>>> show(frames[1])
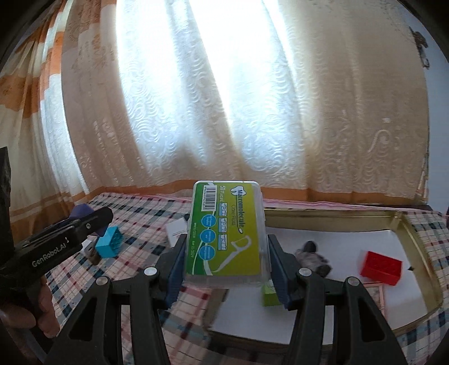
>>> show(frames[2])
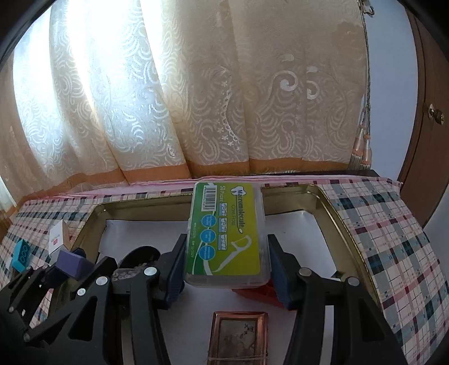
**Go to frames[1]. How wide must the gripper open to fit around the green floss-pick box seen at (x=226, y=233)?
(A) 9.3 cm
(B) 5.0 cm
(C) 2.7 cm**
B

